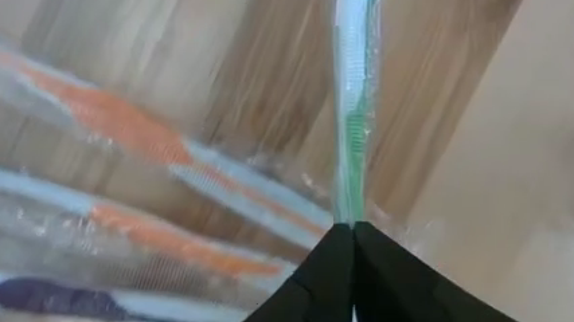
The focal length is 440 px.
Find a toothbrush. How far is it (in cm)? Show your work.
Position in the image: (45, 91)
Edges: (83, 134), (107, 92)
Apparent size = √((107 - 83)² + (134 - 92)²) = 48 px
Real size ≈ 1.4 cm
Distance = focal length × real size / apparent size = 440 × 1.4 / 48 = 12.8 cm
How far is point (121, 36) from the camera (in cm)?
12.6
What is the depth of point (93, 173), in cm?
13.0
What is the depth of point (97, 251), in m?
0.13
